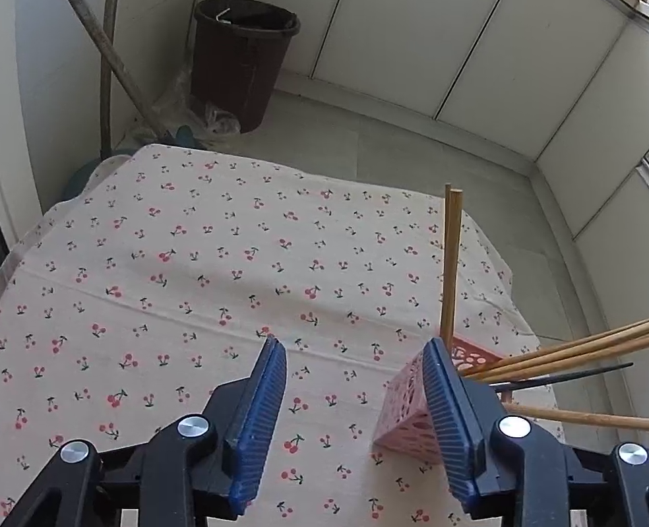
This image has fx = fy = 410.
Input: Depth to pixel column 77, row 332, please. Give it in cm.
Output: Approx. 31.3 centimeters.
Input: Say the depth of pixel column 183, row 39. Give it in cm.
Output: Approx. 96.2 centimeters.
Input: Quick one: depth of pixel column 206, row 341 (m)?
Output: Approx. 0.351 meters.
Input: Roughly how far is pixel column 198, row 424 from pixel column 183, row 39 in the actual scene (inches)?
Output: Approx. 45.6 inches.
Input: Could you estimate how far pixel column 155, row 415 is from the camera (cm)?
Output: Approx. 29.4 centimeters.
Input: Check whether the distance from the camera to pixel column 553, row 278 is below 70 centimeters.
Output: No.
